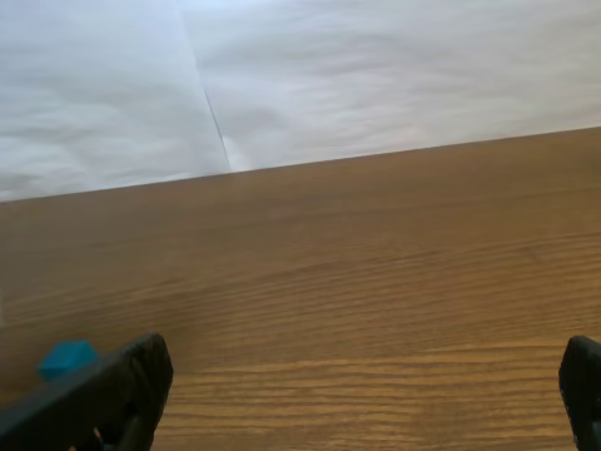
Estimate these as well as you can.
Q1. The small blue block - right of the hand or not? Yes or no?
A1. no

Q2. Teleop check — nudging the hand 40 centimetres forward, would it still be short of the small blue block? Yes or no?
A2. no

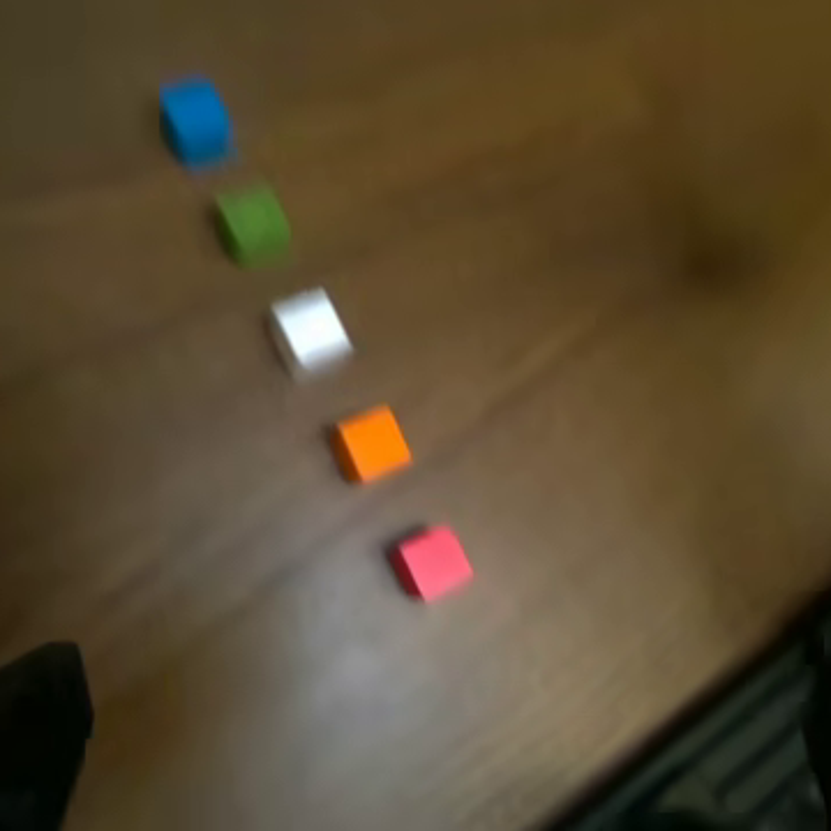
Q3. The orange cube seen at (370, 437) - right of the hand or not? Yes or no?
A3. no

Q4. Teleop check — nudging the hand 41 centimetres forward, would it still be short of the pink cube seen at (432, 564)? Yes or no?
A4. no

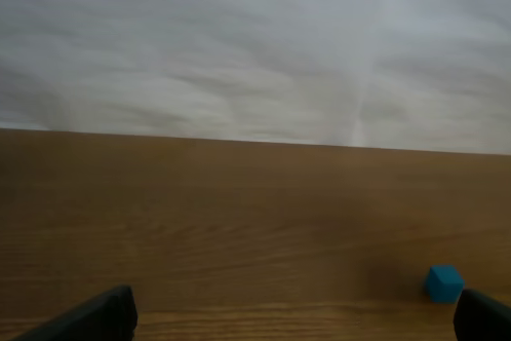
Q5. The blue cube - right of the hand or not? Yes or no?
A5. yes

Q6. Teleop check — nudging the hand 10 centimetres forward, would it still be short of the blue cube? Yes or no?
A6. yes

